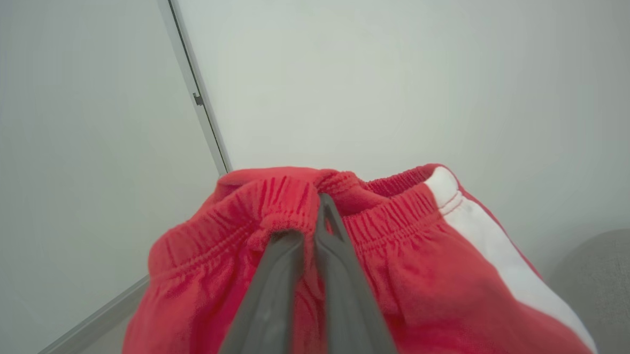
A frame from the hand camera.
Find the real distance, not the image one, between the spot at pixel [605, 247] and the spot at pixel [117, 235]. I need it in mm.
1038
Find the real distance, not the image one, between the spot at pixel [75, 131] and the spot at pixel [66, 210]. I need it in mm.
168
Find the real distance, not the image one, between the spot at pixel [174, 167] and the spot at pixel [600, 91]. I need it in mm.
916
